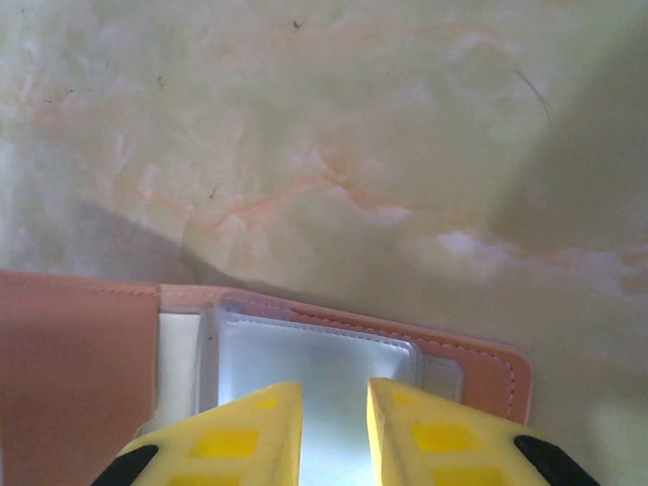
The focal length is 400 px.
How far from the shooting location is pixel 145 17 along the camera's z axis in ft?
0.422

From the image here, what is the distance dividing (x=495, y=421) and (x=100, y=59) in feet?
0.542

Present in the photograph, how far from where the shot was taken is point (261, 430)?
0.225ft

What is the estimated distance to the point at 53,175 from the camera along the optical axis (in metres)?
0.162

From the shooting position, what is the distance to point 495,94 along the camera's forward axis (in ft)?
0.268

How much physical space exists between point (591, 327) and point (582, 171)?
31mm

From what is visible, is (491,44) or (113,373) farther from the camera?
(113,373)

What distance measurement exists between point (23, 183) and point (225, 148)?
0.390 feet

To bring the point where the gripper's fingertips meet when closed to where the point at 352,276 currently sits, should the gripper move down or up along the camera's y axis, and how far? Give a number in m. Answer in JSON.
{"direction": "up", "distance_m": 0.028}

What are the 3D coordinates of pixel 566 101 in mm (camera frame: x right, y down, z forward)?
(47, -28, 76)

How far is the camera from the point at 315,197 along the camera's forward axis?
0.104 meters

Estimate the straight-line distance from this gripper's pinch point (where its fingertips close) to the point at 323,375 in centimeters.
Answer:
1.1

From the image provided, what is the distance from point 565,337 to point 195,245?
10.4 centimetres

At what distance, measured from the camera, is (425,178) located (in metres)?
0.090

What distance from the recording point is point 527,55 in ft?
0.257

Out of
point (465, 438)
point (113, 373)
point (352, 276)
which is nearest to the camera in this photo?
point (465, 438)

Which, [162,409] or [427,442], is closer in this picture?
[427,442]

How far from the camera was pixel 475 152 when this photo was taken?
85 mm

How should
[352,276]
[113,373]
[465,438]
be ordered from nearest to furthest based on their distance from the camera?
[465,438], [352,276], [113,373]

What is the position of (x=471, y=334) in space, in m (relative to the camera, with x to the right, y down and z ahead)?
(0.032, 0.020, 0.088)

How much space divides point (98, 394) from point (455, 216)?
0.122 m

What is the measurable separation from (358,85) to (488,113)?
0.031m

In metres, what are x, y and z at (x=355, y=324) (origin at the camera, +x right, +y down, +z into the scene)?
(0.007, 0.021, 0.100)

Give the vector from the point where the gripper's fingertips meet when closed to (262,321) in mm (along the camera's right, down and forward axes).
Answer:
(-20, -15, 17)

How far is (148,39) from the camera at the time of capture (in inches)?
5.07

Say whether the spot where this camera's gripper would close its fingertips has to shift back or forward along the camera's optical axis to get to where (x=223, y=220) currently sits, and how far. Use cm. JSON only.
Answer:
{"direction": "forward", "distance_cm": 2.7}
